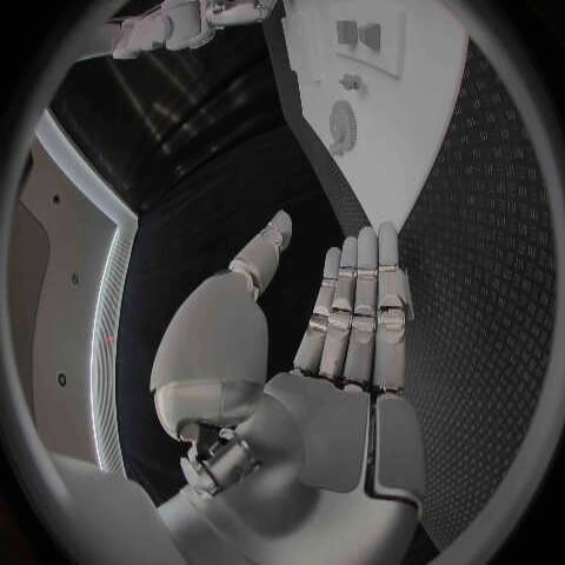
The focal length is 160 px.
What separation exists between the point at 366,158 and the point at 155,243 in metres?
1.482

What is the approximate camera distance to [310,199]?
982 mm

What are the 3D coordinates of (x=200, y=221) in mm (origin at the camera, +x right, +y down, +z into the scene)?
(-598, -348, 1029)

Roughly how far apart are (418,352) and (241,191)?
1.148 m

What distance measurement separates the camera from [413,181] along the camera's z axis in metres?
0.103

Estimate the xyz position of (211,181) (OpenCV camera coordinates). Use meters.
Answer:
(-0.578, -0.635, 1.100)

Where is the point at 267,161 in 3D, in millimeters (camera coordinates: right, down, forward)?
(-127, -712, 1060)

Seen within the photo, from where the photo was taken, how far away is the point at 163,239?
1.059 metres

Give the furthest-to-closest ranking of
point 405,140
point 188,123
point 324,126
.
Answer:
point 188,123 > point 324,126 > point 405,140

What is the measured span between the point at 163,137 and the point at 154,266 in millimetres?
852

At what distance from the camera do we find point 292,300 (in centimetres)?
74.1

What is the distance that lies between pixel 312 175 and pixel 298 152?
227 millimetres

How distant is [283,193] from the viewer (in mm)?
992

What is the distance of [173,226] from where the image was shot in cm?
106.7

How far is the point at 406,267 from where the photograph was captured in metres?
0.148

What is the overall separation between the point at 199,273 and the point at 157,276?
438 mm

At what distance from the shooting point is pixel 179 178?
116.5 centimetres

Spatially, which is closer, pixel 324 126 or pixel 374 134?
pixel 374 134

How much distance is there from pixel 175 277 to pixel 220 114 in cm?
104.9

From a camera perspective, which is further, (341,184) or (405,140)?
(341,184)

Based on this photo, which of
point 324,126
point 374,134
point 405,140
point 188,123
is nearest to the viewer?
point 405,140

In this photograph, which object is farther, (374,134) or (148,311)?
(148,311)

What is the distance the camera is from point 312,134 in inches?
11.15
